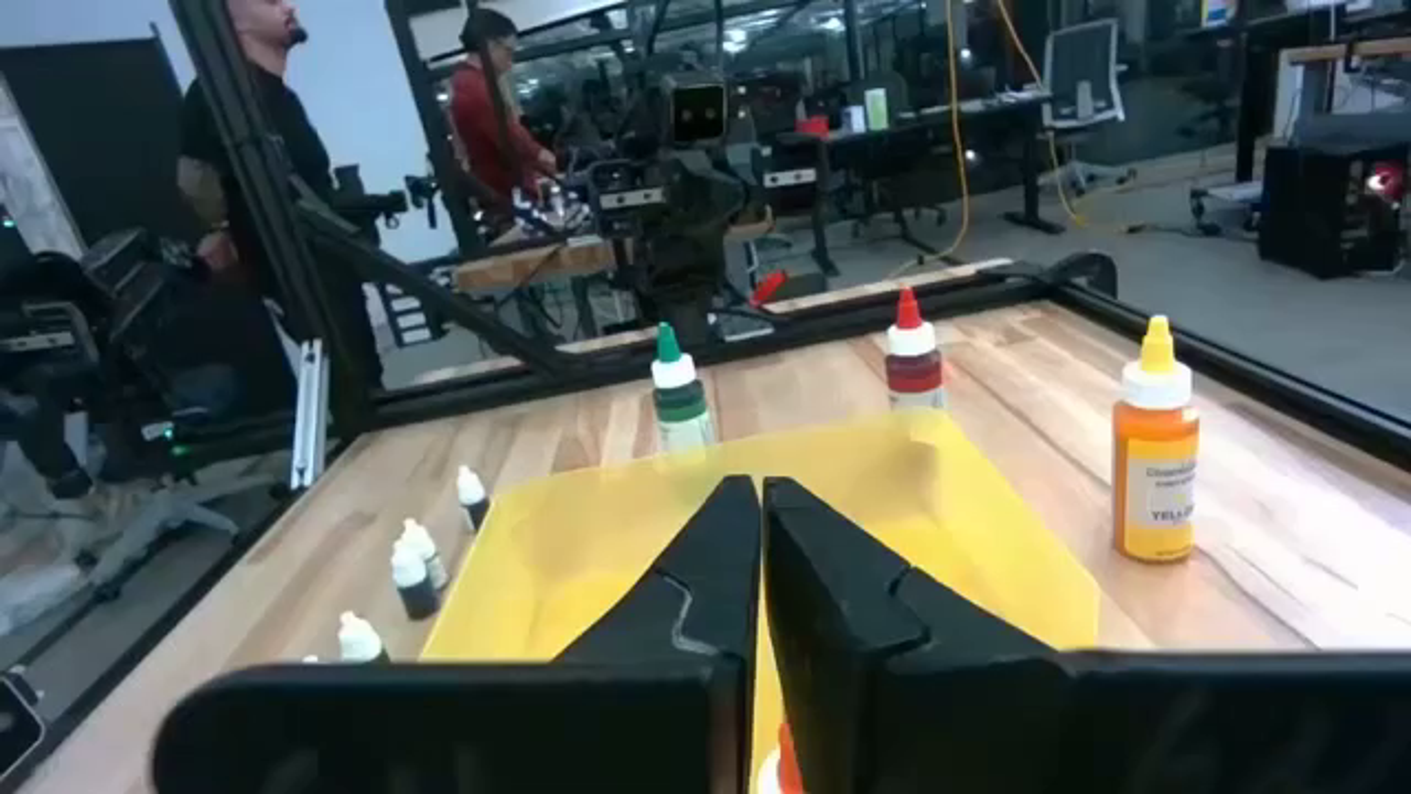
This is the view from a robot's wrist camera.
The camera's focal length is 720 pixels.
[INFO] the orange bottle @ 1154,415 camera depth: 32.1 cm
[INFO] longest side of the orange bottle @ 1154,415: 11.9 cm
